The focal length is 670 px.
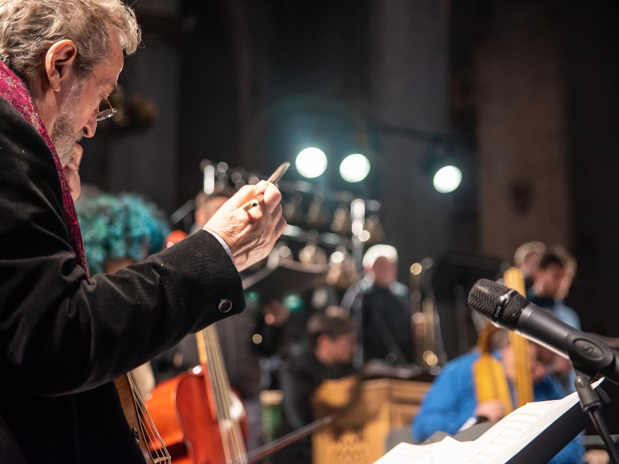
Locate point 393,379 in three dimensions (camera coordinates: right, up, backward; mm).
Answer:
(533, -936, -4234)

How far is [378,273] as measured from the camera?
6.41m

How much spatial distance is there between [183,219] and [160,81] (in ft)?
5.52

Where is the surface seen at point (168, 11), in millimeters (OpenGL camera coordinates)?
(-1571, 2456, -7399)

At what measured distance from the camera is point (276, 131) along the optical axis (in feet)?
40.6

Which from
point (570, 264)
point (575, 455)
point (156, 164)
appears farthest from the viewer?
point (156, 164)

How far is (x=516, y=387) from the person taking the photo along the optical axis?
10.3 ft

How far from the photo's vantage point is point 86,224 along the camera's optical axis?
2.41 meters

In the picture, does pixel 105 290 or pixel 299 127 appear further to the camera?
pixel 299 127

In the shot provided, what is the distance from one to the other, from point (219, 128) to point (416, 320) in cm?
563

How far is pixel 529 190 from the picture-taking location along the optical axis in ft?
29.6

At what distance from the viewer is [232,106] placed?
488 inches

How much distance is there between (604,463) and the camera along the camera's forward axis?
2.88m

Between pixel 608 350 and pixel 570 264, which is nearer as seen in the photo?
pixel 608 350

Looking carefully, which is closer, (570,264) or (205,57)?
(570,264)

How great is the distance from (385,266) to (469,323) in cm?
96

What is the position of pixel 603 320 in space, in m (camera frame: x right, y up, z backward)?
(3.53, -1.06, -8.03)

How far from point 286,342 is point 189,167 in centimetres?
752

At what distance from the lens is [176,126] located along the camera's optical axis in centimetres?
820

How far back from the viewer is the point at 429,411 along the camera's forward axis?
11.3 ft

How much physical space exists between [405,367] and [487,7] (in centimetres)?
643

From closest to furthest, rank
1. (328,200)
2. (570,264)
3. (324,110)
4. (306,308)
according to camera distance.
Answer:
(570,264)
(306,308)
(328,200)
(324,110)

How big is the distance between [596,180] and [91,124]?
8.16 meters
